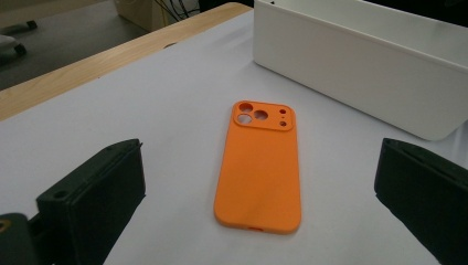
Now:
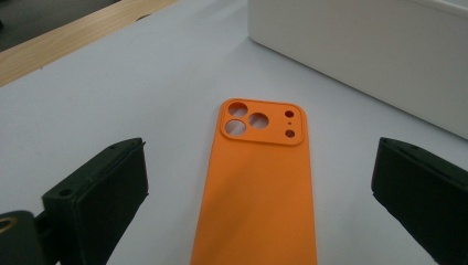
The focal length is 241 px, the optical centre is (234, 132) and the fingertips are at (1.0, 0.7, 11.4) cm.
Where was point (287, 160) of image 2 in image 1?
[281, 140]
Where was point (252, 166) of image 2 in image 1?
[256, 143]
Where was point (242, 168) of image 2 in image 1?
[249, 144]
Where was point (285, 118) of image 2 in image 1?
[279, 114]
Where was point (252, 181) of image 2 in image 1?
[256, 153]
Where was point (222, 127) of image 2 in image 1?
[235, 118]
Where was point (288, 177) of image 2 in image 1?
[281, 150]
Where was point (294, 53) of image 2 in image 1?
[287, 72]
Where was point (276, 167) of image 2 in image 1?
[273, 144]
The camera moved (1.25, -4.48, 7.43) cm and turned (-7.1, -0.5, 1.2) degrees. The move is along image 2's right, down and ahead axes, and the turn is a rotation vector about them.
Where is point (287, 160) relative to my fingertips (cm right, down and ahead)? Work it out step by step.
In image 1: (281, 140)
Lens distortion: small
With the camera's turn undone = (281, 140) rotated by (7.1, 0.5, -1.2) degrees = (283, 109)
Disparity in y = 109 − 160 = -51 px
Pixels from centre = 109 − 132 = -23 px
Depth = (focal length × move down − pixels from centre × move ahead) / disparity = (241 × (-4.48) − (-23) × 7.43) / (-51) = (-1079.68 − (-170.89)) / (-51) = -908.79 / (-51) = 17.8 cm
Right of the camera = (x − centre x) × depth / focal length = (287 − 234) × 17.8 / 241 = 3.9 cm
Down from the camera = (y − centre y) × depth / focal length = (160 − 132) × 17.8 / 241 = 2.1 cm
Offset = (right, down, depth) − fingertips = (3.9, 2.1, 17.8) − (1.0, 0.7, 11.4) = (2.9, 1.4, 6.4) cm
Between the fingers? no
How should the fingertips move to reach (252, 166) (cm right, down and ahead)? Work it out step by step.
In image 1: (256, 143)
Lens distortion: small
With the camera's turn undone = (256, 143) rotated by (7.1, 0.5, -1.2) degrees = (258, 113)
Disparity in y = 113 − 166 = -53 px
Pixels from centre = 113 − 132 = -19 px
Depth = (focal length × move down − pixels from centre × move ahead) / disparity = (241 × (-4.48) − (-19) × 7.43) / (-53) = (-1079.68 − (-141.17)) / (-53) = -938.51 / (-53) = 17.7 cm
Right of the camera = (x − centre x) × depth / focal length = (252 − 234) × 17.7 / 241 = 1.3 cm
Down from the camera = (y − centre y) × depth / focal length = (166 − 132) × 17.7 / 241 = 2.5 cm
Offset = (right, down, depth) − fingertips = (1.3, 2.5, 17.7) − (1.0, 0.7, 11.4) = (0.3, 1.8, 6.3) cm
Between the fingers? no
